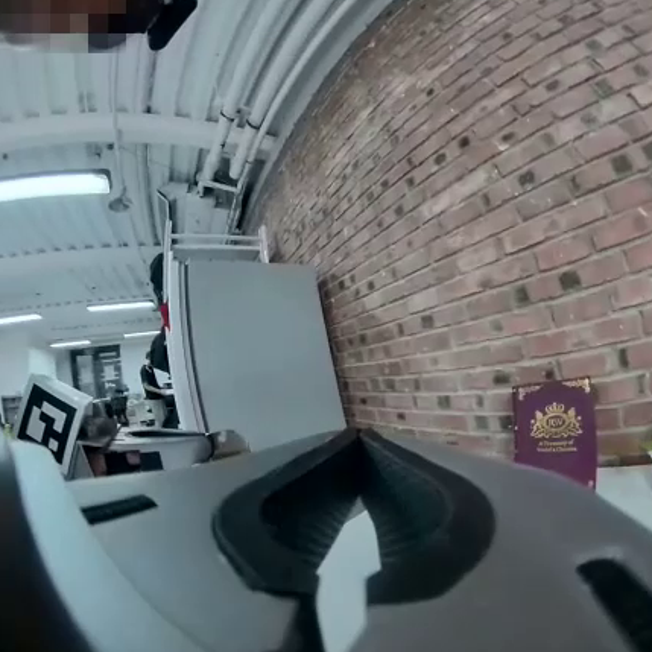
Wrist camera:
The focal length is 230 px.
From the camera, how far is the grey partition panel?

About 73.8 cm.

